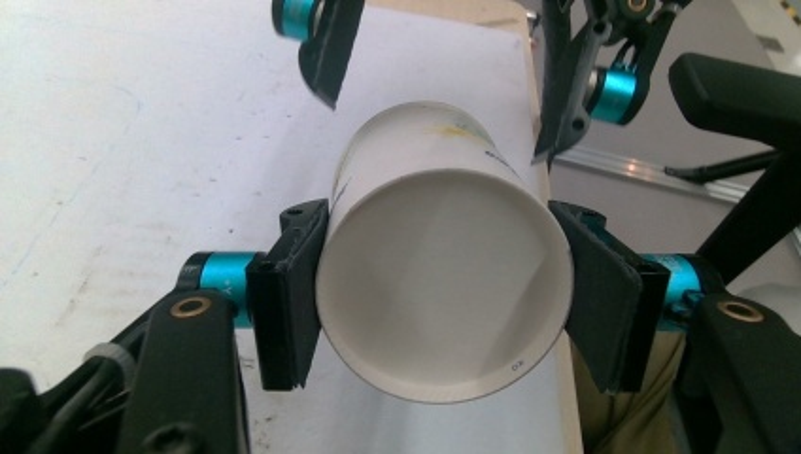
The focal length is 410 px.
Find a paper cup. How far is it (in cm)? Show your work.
Pixel: (446, 269)
Edges: (330, 339), (522, 187)
Size in pixels = √((522 − 330)² + (339 − 187)²) = 245 px
Actual size ≈ 5.1 cm
Depth = focal length × actual size / size in pixels = 410 × 5.1 / 245 = 8.5 cm
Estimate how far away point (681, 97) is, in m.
0.320
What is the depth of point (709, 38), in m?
1.715
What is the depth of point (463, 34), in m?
0.430
